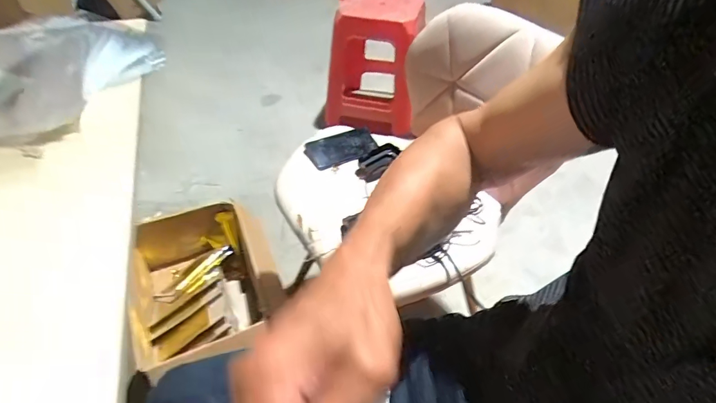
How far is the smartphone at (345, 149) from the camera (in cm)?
92.8
